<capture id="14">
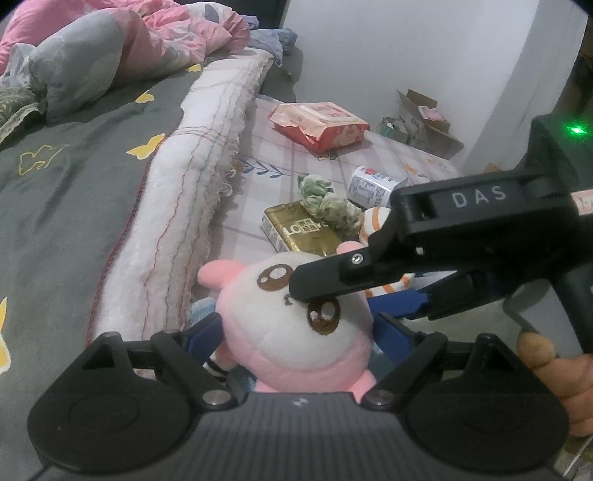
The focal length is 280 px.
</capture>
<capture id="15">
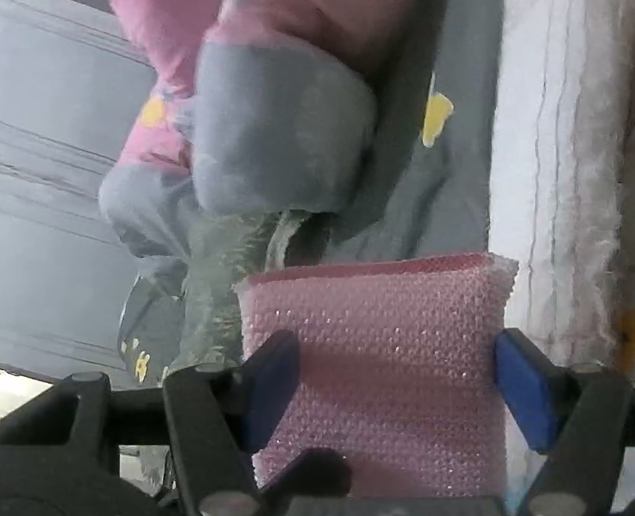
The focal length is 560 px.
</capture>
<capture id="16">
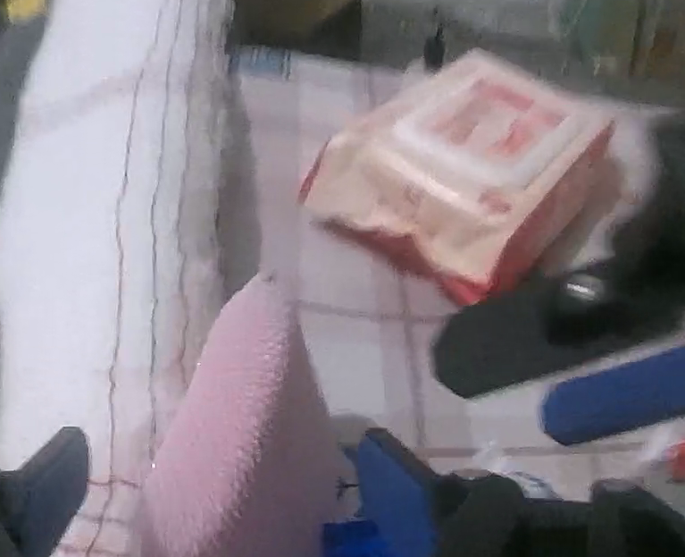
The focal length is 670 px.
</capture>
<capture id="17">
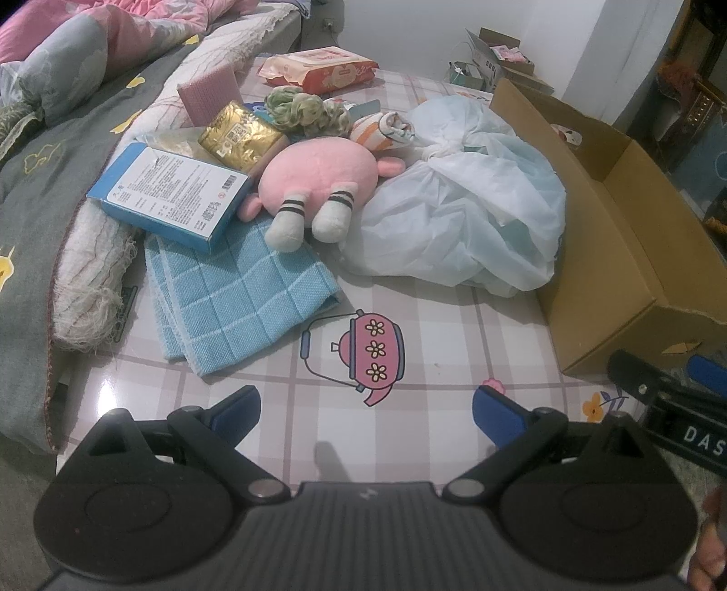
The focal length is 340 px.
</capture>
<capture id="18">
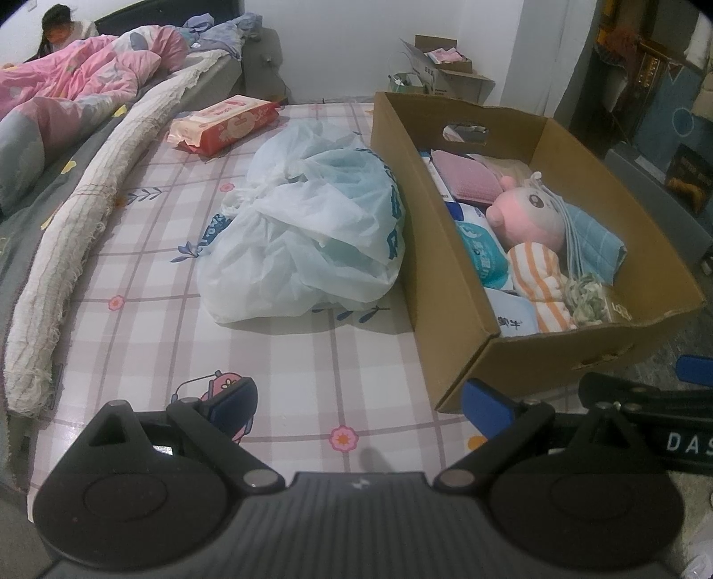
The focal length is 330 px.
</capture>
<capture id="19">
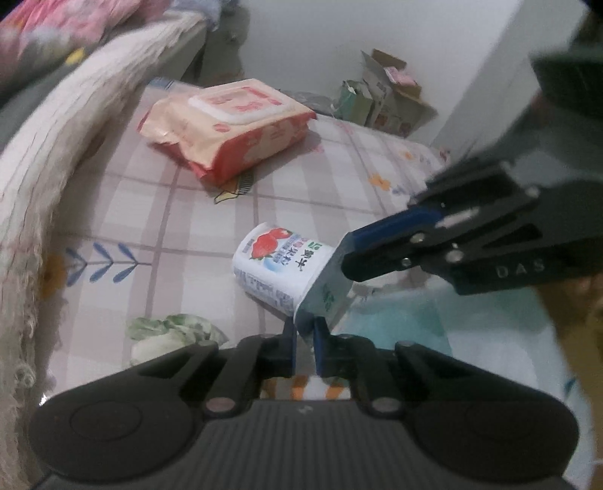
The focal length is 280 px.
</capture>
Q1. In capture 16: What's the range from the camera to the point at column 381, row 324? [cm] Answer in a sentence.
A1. From where the picture was taken, the point at column 381, row 324 is about 32 centimeters away.

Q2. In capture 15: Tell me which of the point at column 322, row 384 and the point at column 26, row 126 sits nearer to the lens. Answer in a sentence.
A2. When the point at column 322, row 384 and the point at column 26, row 126 are compared by distance to the camera, the closer is the point at column 322, row 384.

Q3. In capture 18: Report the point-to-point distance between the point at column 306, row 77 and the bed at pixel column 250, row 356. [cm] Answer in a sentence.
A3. The 3D distance between the point at column 306, row 77 and the bed at pixel column 250, row 356 comes to 197 centimeters.

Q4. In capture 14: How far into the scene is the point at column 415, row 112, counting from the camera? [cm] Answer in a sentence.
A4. The camera depth at the point at column 415, row 112 is 160 centimeters.

